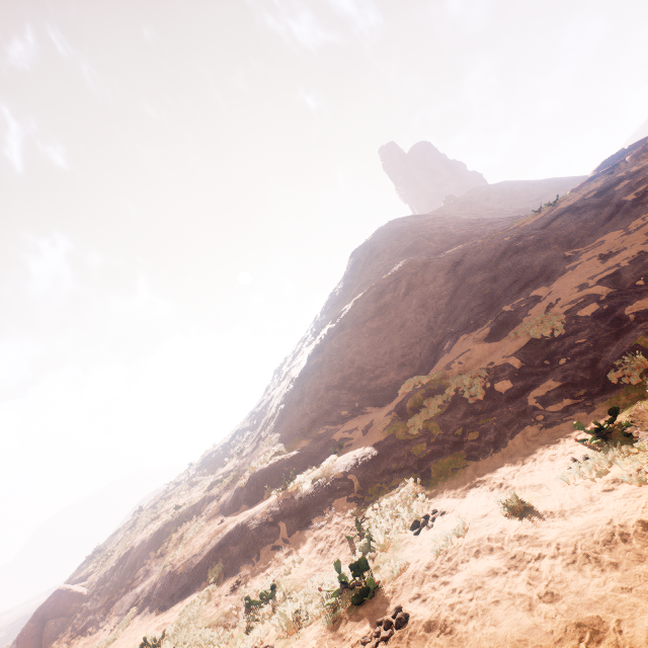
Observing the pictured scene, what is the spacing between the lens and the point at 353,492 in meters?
10.0

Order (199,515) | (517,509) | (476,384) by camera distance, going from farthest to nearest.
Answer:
(199,515), (476,384), (517,509)

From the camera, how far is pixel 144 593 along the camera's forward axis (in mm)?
15156

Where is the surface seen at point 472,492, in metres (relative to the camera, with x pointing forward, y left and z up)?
(6.95, -3.18, -3.62)

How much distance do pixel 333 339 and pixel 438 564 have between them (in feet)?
56.0

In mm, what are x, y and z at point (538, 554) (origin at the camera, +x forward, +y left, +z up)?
(4156, -2747, -2955)

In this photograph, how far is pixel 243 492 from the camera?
1591 centimetres

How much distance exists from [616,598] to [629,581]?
0.24 meters

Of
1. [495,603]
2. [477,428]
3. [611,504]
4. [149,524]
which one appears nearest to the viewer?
[495,603]

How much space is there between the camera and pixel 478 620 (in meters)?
3.73

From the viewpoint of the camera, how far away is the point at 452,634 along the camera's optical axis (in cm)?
378

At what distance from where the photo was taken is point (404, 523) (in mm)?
7383

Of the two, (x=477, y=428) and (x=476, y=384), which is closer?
(x=477, y=428)

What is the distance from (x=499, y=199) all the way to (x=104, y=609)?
71610 millimetres

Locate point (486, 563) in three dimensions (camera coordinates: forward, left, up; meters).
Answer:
(4.59, -2.30, -3.39)

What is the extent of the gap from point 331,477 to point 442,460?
13.7ft

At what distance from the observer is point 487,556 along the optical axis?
4.75m

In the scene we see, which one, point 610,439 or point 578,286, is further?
point 578,286

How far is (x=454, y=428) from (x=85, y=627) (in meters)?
23.1

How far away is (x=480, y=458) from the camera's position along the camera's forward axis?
26.3 ft

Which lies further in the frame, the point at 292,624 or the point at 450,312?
the point at 450,312

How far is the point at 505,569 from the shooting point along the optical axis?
13.9 ft

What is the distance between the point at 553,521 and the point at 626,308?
6.38m
